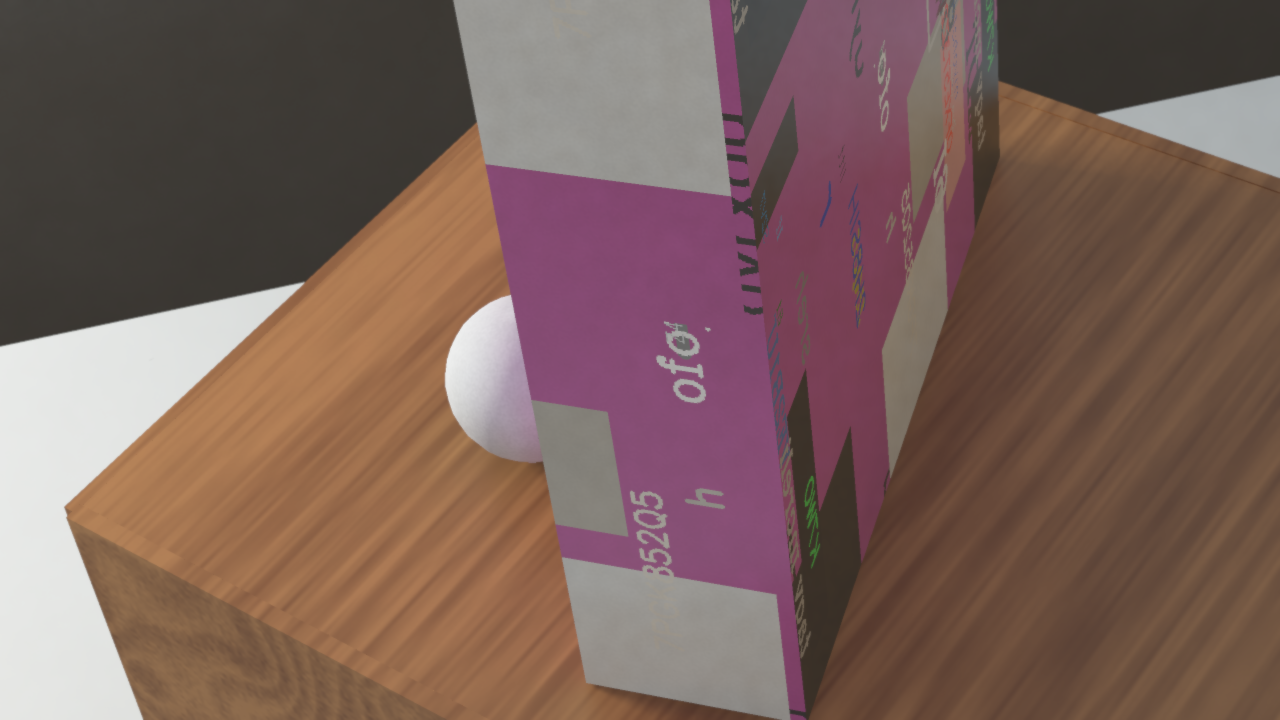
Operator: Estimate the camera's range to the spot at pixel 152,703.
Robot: 75.2 centimeters
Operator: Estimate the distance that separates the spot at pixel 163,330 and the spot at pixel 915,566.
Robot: 60.3 centimeters
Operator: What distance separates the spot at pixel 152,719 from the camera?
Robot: 76.0 centimeters
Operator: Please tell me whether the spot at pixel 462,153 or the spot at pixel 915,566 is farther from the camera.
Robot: the spot at pixel 462,153
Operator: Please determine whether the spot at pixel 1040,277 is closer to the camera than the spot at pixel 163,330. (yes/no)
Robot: yes
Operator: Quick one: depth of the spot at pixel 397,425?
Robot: 71.7 centimeters
